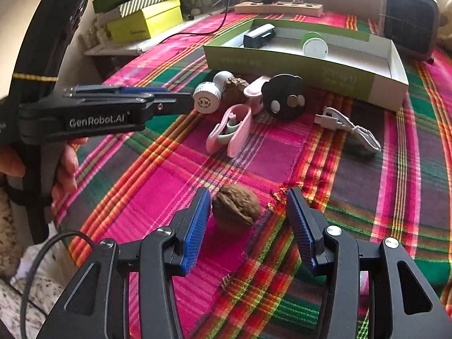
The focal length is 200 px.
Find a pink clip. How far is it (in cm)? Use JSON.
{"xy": [236, 122], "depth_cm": 16.7}
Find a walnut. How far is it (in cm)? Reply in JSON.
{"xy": [236, 208], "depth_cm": 10.4}
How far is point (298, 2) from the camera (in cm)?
45.3
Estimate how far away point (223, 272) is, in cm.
9.9
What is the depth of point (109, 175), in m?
0.16
